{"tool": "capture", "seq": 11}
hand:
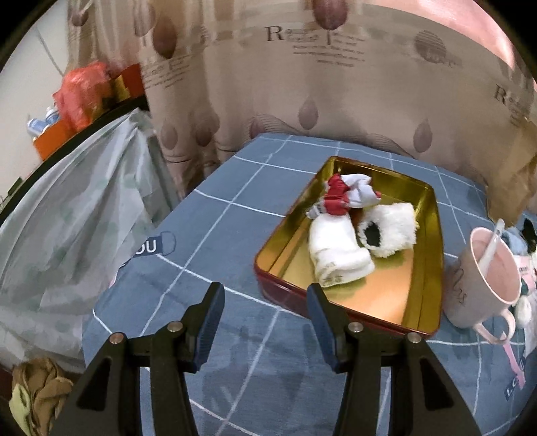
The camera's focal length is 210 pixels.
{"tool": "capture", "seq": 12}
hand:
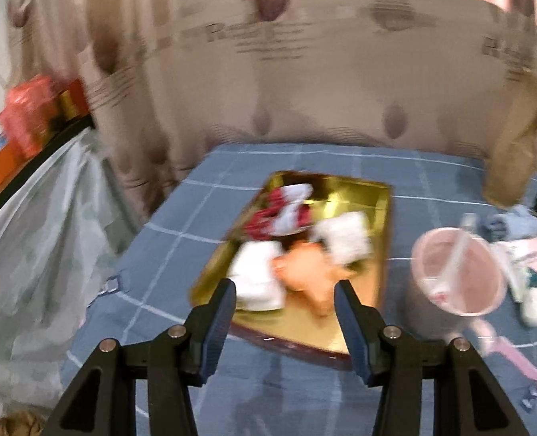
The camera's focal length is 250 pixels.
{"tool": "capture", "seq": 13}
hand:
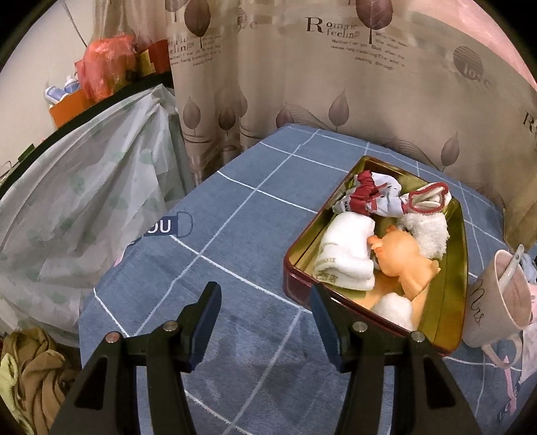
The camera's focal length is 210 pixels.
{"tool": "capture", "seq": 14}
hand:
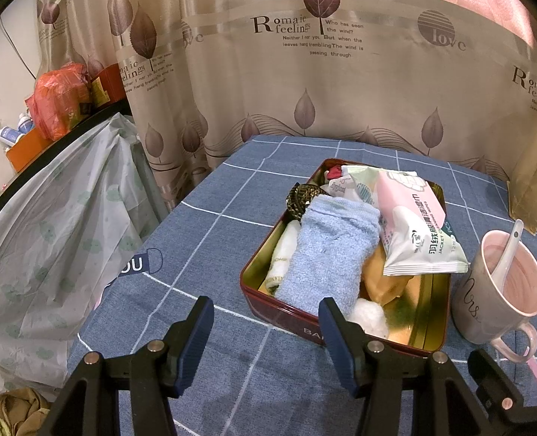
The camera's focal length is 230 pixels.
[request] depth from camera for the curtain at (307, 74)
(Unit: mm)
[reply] 400 mm
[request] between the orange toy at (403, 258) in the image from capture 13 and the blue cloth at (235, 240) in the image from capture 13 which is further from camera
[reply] The blue cloth
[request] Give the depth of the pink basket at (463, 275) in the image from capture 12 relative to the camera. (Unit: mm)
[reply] 189 mm
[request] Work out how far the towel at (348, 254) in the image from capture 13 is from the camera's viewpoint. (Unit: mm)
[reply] 173 mm
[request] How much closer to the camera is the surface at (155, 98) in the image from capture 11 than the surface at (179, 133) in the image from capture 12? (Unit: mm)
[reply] 156 mm
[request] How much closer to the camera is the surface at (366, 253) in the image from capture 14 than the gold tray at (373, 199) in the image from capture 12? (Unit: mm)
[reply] 156 mm
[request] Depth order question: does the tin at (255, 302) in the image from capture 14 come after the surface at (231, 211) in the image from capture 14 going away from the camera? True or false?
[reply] False
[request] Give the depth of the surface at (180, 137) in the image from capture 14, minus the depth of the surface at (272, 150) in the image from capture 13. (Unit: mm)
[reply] 236 mm
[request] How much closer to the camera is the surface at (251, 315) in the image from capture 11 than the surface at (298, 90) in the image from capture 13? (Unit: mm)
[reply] 222 mm
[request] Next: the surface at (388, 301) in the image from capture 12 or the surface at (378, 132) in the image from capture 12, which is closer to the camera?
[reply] The surface at (388, 301) in the image from capture 12
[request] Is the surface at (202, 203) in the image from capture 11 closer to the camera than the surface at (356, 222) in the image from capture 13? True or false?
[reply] False
